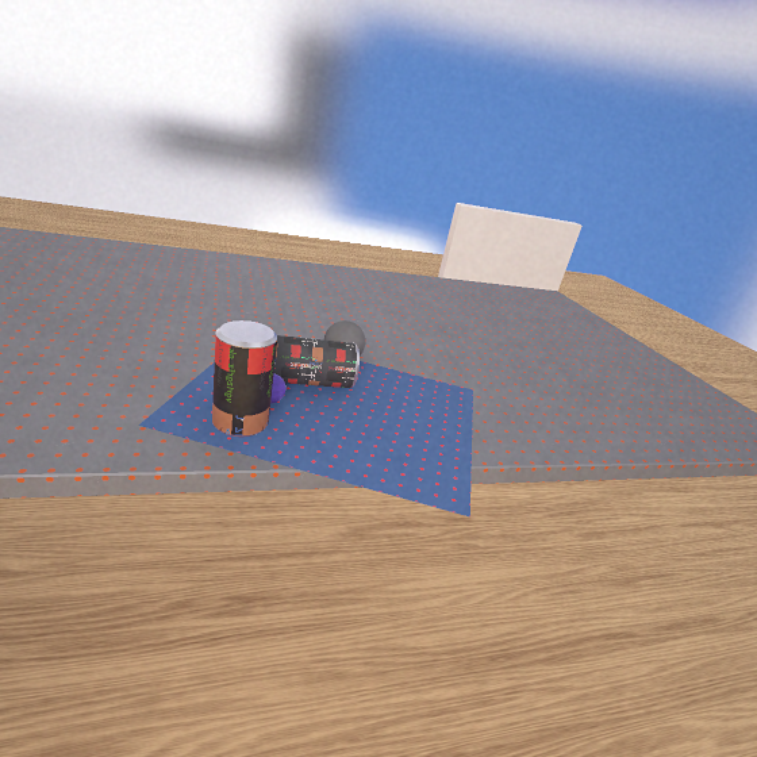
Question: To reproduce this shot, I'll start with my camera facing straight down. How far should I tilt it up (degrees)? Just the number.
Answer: 63

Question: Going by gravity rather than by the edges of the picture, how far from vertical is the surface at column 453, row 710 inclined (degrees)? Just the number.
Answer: 90

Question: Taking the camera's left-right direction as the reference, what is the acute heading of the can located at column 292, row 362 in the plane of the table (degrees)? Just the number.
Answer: 10

